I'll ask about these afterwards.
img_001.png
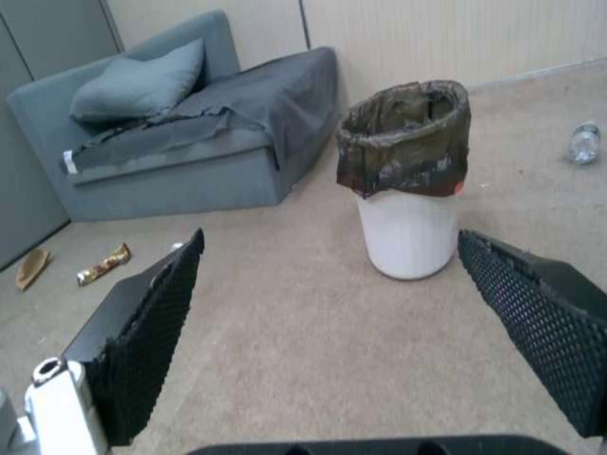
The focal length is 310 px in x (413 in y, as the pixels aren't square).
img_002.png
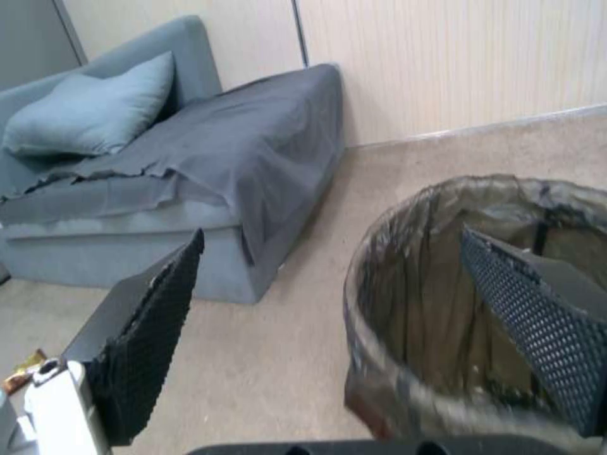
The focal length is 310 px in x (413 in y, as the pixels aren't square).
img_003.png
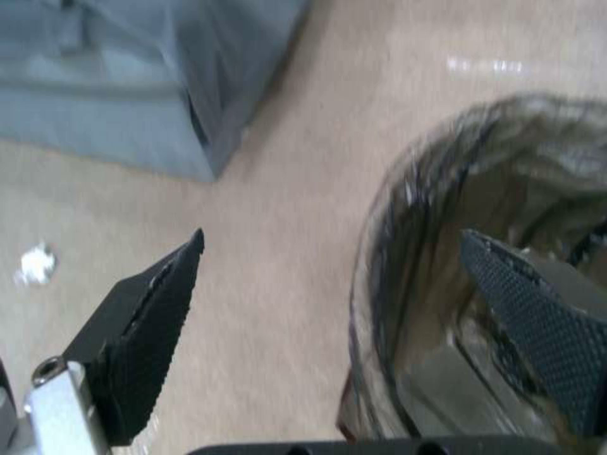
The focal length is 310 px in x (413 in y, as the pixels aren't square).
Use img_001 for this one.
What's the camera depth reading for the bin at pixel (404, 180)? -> around 56.6 cm
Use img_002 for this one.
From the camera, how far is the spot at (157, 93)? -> around 126.8 cm
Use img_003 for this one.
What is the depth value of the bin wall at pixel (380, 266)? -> around 21.3 cm
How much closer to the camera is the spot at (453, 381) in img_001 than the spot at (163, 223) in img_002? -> 27.9 cm
